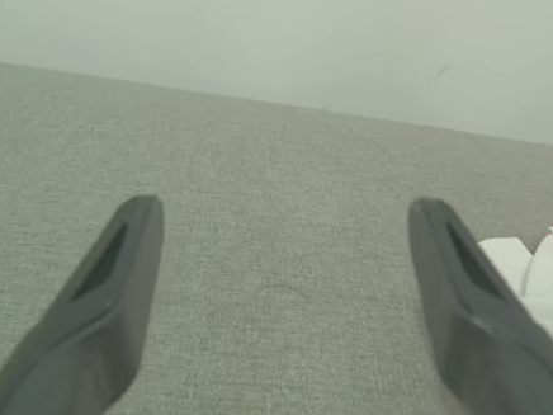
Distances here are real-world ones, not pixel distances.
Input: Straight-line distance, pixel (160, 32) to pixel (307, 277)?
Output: 438 mm
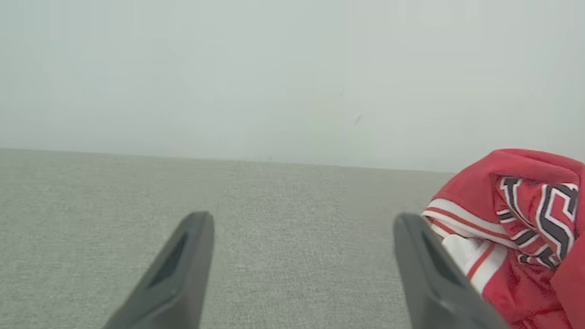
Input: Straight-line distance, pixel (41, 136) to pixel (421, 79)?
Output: 534 mm
